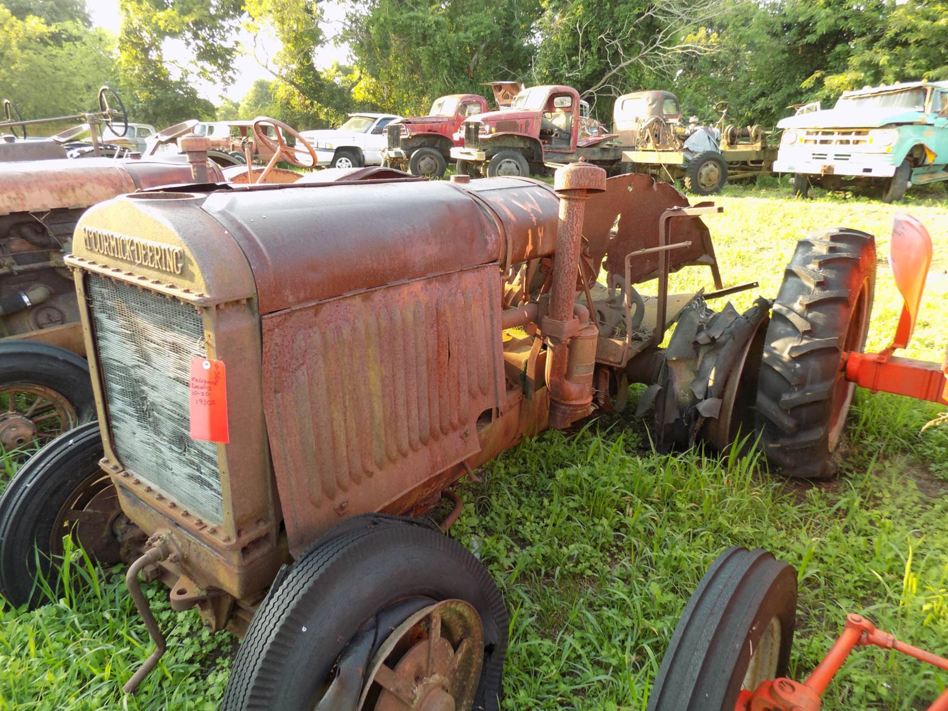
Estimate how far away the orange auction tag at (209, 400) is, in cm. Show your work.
Edge pixels: (206, 358), (209, 441)
True span ≈ 18.8 cm
Apparent span = √((209 - 206)² + (441 - 358)²) = 83 px
Focal length ≈ 600 px
Distance = focal length · true span / apparent span = 600 · 18.8 / 83 = 135.9 cm
